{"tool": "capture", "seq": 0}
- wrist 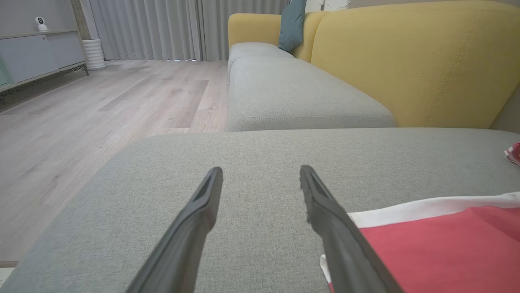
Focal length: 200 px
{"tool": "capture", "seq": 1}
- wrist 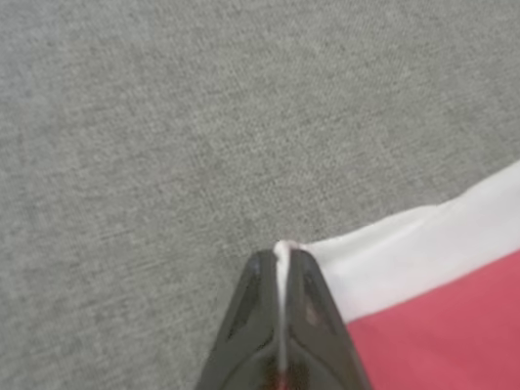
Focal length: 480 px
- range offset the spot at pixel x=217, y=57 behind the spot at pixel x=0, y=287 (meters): 0.03
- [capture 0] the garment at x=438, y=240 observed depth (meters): 0.18
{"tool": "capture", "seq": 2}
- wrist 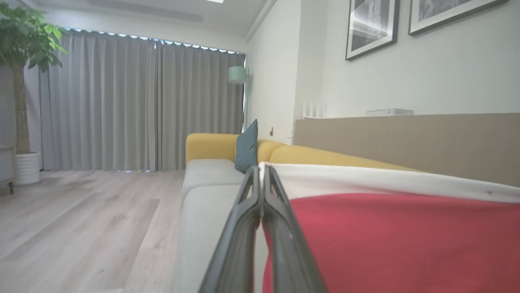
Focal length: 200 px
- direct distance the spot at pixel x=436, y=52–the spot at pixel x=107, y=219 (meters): 2.42
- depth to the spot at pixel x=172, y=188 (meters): 2.41
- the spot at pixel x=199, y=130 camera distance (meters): 3.43
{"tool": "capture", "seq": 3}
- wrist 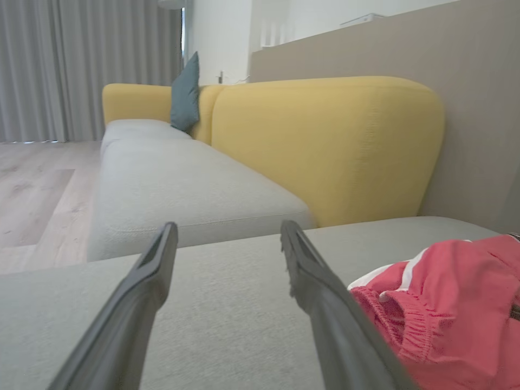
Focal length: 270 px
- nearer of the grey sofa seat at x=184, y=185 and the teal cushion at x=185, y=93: grey sofa seat
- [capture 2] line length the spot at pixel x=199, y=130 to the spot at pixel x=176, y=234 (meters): 2.30
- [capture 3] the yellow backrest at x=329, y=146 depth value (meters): 0.74
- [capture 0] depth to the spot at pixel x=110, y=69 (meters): 2.59
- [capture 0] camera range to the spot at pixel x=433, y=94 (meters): 0.59
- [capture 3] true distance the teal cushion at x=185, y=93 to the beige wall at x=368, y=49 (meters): 1.16
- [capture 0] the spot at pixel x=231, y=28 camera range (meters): 2.47
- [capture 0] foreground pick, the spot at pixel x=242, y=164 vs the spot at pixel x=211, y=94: spot at pixel x=242, y=164
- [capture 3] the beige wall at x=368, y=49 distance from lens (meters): 1.01
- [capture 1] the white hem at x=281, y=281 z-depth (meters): 0.09
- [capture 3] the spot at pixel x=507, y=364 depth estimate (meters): 0.21
